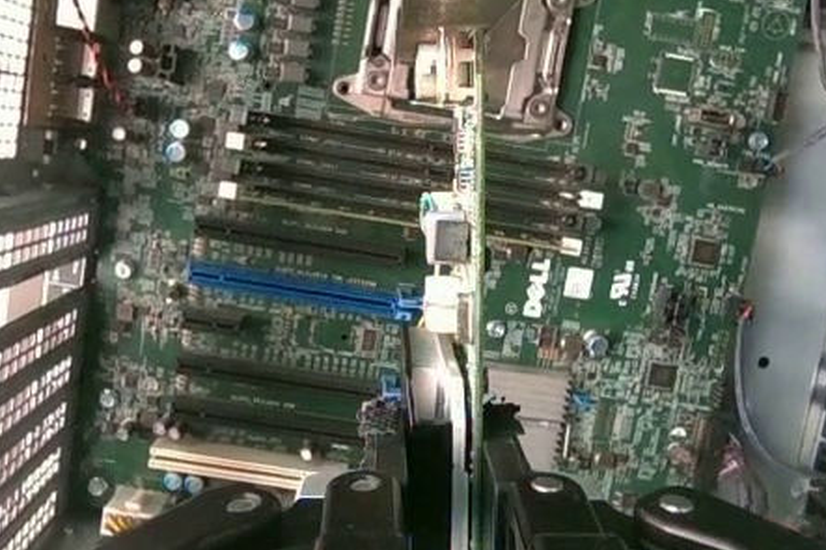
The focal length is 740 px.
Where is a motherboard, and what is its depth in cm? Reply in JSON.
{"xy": [275, 161], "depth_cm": 31.0}
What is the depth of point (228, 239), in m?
0.31
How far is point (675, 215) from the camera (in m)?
0.32
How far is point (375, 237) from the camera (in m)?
0.32
